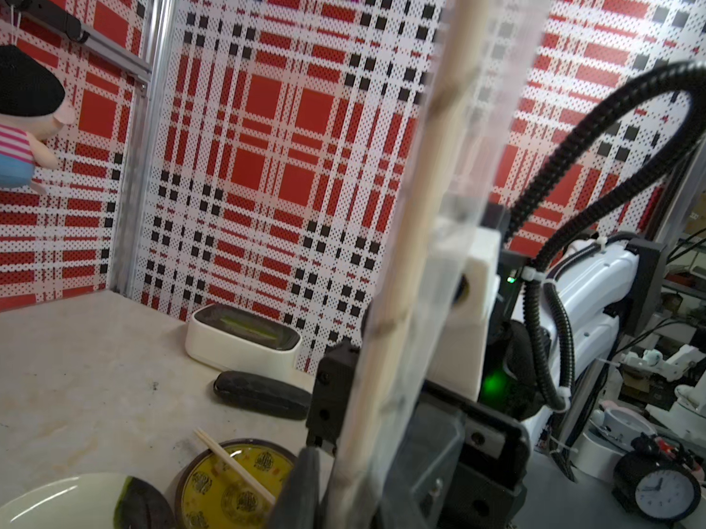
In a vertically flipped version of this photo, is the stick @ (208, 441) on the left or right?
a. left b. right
a
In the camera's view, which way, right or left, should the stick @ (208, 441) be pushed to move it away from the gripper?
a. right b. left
b
